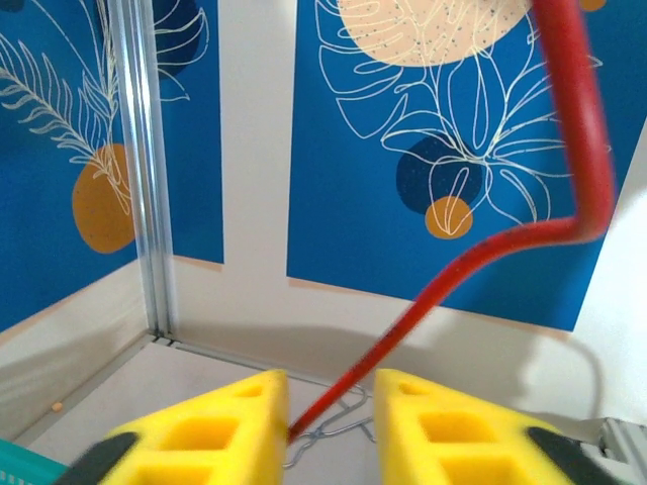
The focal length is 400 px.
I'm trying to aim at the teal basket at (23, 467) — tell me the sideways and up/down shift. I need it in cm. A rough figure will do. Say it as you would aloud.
Twenty-five centimetres to the left, twenty-four centimetres down.
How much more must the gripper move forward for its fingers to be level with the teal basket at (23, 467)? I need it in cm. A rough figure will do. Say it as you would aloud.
Fifteen centimetres.
